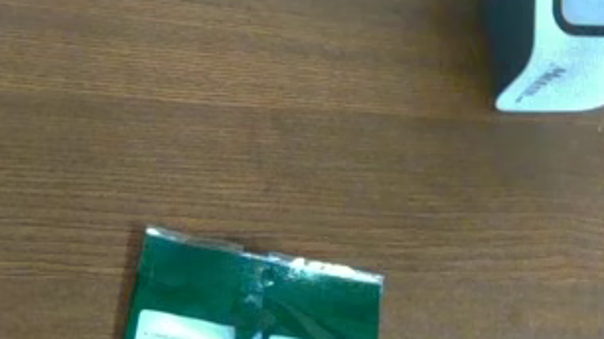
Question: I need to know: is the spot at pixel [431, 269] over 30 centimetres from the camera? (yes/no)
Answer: yes

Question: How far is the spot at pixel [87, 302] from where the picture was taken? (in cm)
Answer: 32.4 centimetres, roughly.

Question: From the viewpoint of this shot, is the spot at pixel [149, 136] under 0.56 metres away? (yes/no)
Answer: yes

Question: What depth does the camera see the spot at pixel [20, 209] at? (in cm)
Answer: It's about 32.7 centimetres away.

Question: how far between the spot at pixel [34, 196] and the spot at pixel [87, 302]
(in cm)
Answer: They're about 6.5 centimetres apart.

